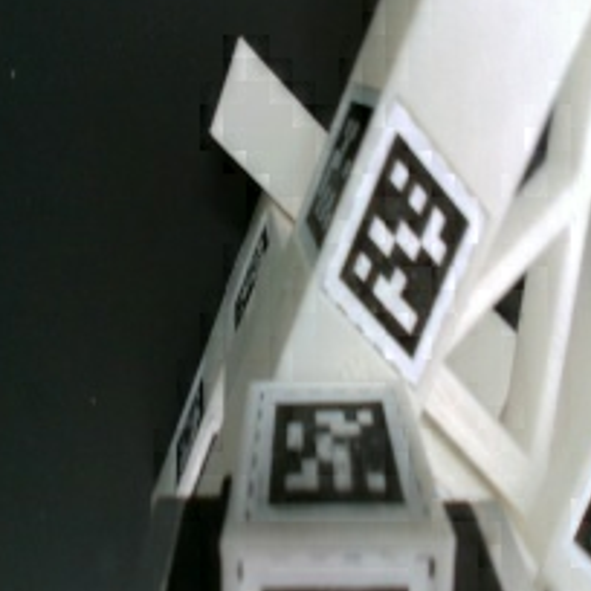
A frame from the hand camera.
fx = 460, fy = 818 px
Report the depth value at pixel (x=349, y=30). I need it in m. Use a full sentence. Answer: The camera sees pixel (x=349, y=30) at a depth of 0.184 m.
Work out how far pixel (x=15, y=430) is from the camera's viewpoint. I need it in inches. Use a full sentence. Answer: The camera sees pixel (x=15, y=430) at a depth of 7.6 in.
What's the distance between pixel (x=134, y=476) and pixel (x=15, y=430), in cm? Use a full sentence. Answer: A straight line from pixel (x=134, y=476) to pixel (x=15, y=430) would be 4.9 cm long.
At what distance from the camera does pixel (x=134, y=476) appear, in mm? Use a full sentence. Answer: The distance from the camera to pixel (x=134, y=476) is 202 mm.
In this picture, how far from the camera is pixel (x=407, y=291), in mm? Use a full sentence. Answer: The camera is separated from pixel (x=407, y=291) by 107 mm.
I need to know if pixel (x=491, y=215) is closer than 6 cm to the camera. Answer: Nope.
